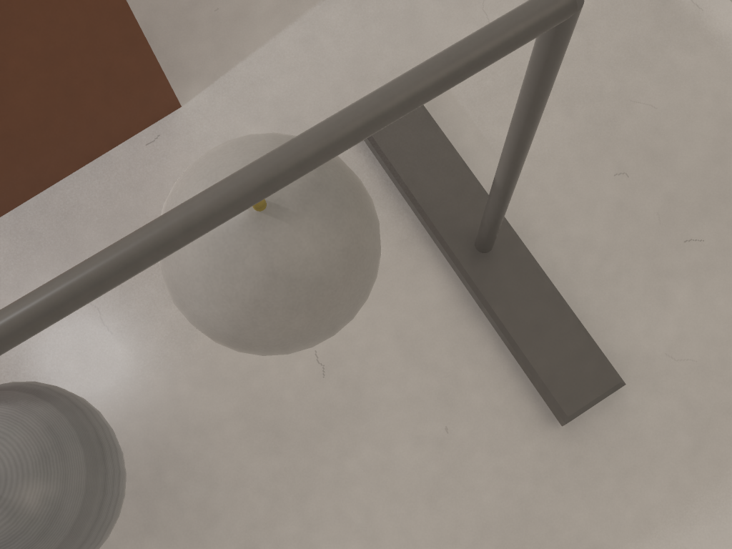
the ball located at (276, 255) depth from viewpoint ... 18.8cm
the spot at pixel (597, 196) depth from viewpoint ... 37.4cm
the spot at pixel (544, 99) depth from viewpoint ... 22.5cm
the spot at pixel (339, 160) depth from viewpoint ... 20.9cm
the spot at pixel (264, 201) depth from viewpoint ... 18.6cm
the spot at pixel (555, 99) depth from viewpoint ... 38.8cm
